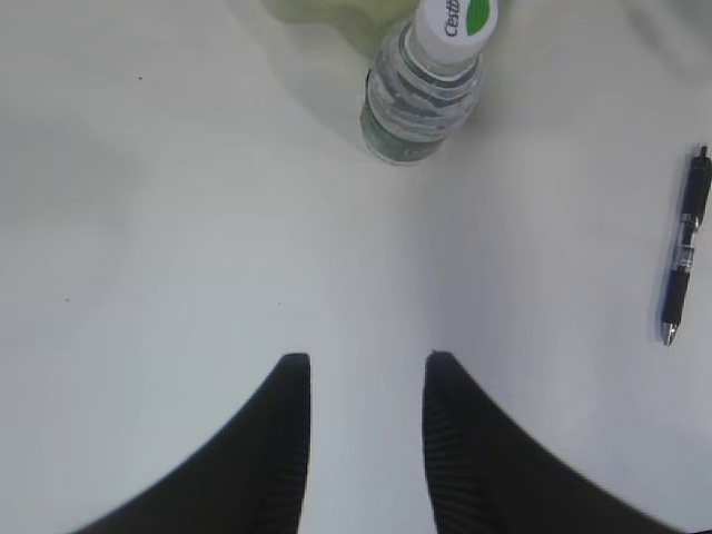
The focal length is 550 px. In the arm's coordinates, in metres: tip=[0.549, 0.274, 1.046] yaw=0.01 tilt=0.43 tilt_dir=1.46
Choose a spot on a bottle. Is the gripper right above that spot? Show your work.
Bottle: at (424, 82)
Spot straight below the gripper: (340, 319)
Gap right in the picture ≈ 0.035 m
Gap up in the picture ≈ 0.122 m
Picture right, in the arm's axes = (cos(yaw), sin(yaw)) = (cos(0.01), sin(0.01)) = (1.000, 0.010)
Picture up, in the arm's axes = (-sin(yaw), cos(yaw)) = (-0.010, 1.000)
Move = gap right × picture right + gap up × picture up = 0.035 × (1.000, 0.010) + 0.122 × (-0.010, 1.000) = (0.034, 0.122) m
New position = tip + move = (0.549, 0.274) + (0.034, 0.122) = (0.583, 0.396) m
Length of the move = √(0.034² + 0.122²) = 0.127 m
Lined up (within 0.02 m)? 0.127 ≥ 0.02, so no
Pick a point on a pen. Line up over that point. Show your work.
Pen: at (701, 167)
Spot straight below the gripper: (340, 319)
Gap right in the picture ≈ 0.260 m
Gap up in the picture ≈ 0.111 m
Picture right, in the arm's axes = (cos(yaw), sin(yaw)) = (cos(0.01), sin(0.01)) = (1.000, 0.010)
Picture up, in the arm's axes = (-sin(yaw), cos(yaw)) = (-0.010, 1.000)
Move = gap right × picture right + gap up × picture up = 0.260 × (1.000, 0.010) + 0.111 × (-0.010, 1.000) = (0.259, 0.114) m
New position = tip + move = (0.549, 0.274) + (0.259, 0.114) = (0.808, 0.388) m
Length of the move = √(0.259² + 0.114²) = 0.283 m
Lined up already (within 0.02 m)? 0.283 ≥ 0.02, so no
